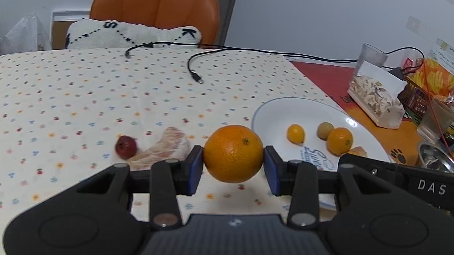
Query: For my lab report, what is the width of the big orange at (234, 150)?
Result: About 3.7 cm, judging by the image.
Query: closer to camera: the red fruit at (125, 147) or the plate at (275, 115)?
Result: the red fruit
